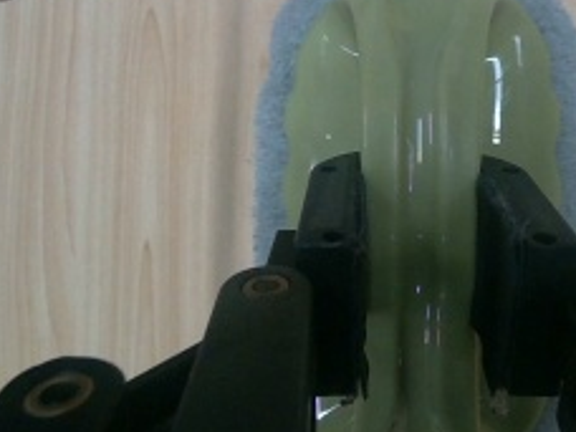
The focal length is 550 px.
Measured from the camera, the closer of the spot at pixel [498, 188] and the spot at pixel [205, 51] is the spot at pixel [498, 188].
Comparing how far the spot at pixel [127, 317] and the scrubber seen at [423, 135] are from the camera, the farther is the spot at pixel [127, 317].
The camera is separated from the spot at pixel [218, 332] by seven centimetres.
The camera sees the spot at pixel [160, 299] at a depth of twenty-four centimetres.
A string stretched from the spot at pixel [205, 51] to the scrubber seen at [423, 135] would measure fifteen centimetres.
